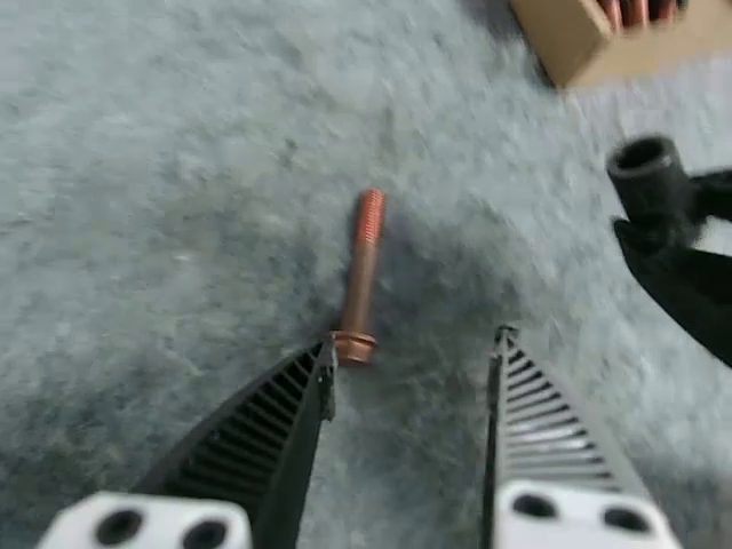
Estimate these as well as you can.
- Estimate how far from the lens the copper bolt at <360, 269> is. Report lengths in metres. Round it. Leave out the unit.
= 0.21
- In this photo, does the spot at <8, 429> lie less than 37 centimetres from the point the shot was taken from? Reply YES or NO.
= YES
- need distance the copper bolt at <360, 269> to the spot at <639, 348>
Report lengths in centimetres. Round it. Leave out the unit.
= 12
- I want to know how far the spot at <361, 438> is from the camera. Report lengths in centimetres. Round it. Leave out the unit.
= 19
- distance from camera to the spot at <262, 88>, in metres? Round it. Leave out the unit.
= 0.24
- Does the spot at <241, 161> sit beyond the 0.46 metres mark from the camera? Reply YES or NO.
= NO
